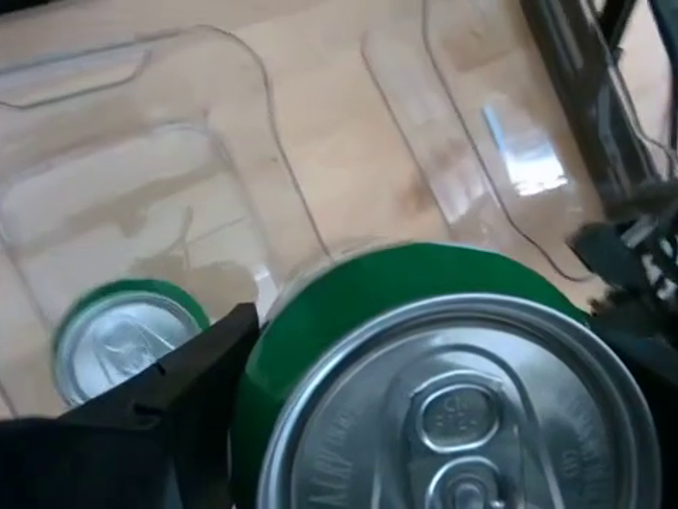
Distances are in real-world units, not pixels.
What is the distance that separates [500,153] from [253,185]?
233mm

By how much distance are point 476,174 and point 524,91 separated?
0.347 feet

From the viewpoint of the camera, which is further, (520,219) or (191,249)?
(520,219)

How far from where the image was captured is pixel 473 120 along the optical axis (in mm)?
411

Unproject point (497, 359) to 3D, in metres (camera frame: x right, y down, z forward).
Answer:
(0.024, 0.016, 0.068)

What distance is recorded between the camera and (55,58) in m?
0.295

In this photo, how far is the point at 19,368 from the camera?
0.280 meters

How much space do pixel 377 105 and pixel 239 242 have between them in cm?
16.0

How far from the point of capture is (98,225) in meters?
0.299

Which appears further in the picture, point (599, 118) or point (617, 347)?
point (599, 118)

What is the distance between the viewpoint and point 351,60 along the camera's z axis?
1.211ft

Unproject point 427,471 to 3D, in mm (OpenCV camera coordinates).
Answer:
(13, 32, 68)

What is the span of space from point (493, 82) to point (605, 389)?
0.410m

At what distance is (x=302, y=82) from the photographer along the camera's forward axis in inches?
13.93

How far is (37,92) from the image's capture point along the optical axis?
0.291m

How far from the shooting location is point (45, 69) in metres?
0.293
